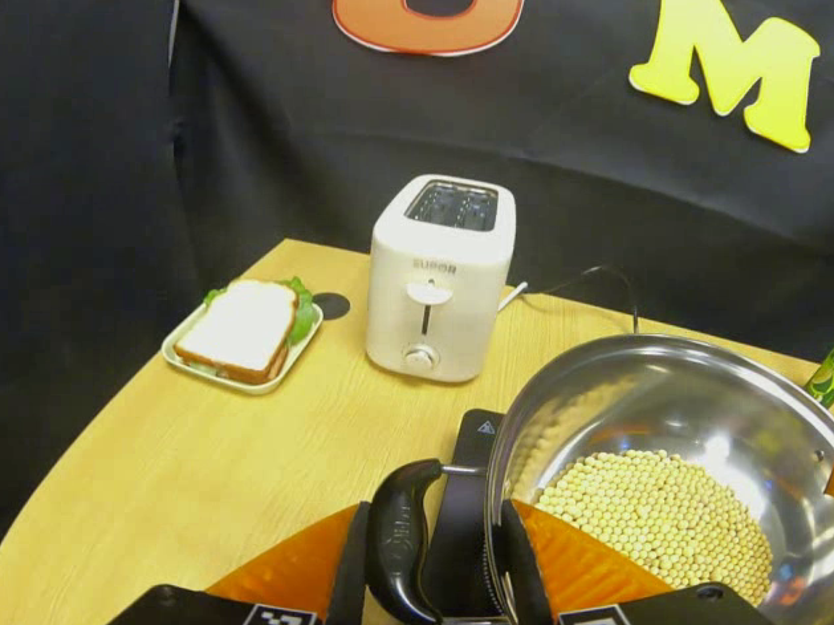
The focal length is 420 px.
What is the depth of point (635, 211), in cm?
58.6
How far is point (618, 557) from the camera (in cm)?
9.7
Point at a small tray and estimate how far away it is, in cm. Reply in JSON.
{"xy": [196, 369], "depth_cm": 34.4}
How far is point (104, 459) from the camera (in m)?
0.250
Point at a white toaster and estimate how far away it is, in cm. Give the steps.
Location: (444, 230)
Opposite edges: (371, 264), (501, 289)
Size in pixels = sqrt((501 - 371)^2 + (289 - 264)^2) = 132 px
Real size ≈ 10.9 cm
Distance from the camera = focal length * real size / size in pixels = 420 * 10.9 / 132 = 34.7 cm
